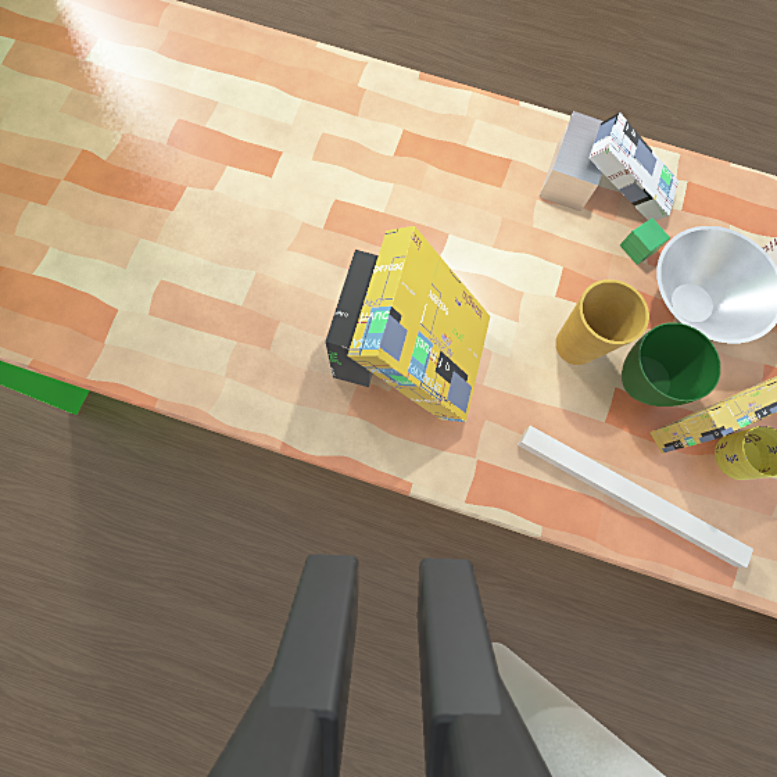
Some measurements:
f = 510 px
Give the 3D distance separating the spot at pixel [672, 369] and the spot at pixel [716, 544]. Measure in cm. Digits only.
18.8
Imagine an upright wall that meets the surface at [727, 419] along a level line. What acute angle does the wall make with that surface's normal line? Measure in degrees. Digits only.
0
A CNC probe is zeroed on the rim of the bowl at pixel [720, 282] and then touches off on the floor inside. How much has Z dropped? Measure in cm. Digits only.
5.1
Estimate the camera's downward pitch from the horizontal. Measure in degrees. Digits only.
74
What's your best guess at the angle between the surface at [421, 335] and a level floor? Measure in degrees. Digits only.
53
